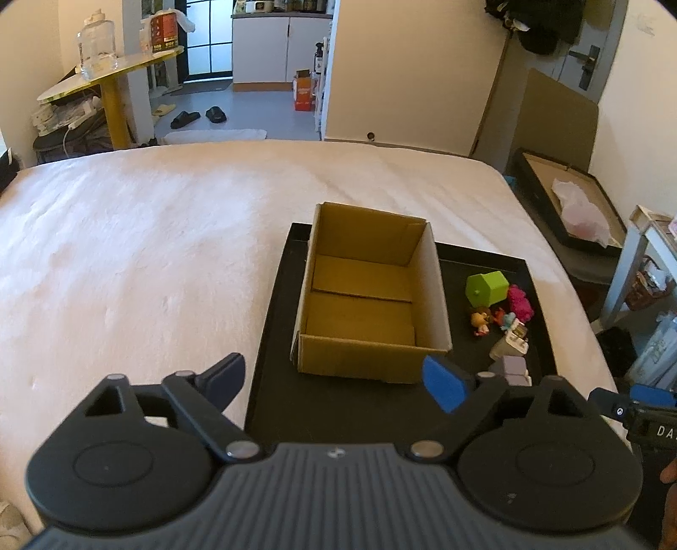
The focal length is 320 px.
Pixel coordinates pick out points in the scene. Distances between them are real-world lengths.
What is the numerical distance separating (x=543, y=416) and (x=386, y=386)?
30.9cm

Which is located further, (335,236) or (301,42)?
(301,42)

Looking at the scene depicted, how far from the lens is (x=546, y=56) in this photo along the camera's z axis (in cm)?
89.9

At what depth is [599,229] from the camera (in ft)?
1.909

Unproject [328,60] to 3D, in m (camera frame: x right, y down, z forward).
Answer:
(-0.035, -1.187, 1.381)

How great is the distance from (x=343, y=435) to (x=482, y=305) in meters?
0.275

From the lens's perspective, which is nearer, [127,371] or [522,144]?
[127,371]

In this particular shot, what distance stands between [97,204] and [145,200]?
13.6 centimetres

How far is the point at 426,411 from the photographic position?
0.342 metres

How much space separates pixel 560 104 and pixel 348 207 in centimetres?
91.1

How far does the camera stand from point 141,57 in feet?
2.216

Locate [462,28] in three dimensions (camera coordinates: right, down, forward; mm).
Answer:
(667, -1331, 1142)

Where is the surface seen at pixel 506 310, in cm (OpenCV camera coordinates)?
(27.3, 4.6, 44.8)

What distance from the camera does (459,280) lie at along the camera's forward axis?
1.582 feet

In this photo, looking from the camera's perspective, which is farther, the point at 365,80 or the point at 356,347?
the point at 365,80

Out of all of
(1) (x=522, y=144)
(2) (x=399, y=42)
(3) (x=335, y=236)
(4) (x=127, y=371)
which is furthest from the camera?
(2) (x=399, y=42)

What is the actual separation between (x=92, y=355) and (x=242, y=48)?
2.793 m

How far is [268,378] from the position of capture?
34.8 centimetres

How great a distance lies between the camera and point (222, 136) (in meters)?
1.703

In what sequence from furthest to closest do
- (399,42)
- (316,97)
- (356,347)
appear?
(316,97), (399,42), (356,347)

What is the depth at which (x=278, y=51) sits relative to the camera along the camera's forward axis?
214.2 cm

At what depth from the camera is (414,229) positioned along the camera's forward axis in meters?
0.418

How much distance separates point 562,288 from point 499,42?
156.0 cm
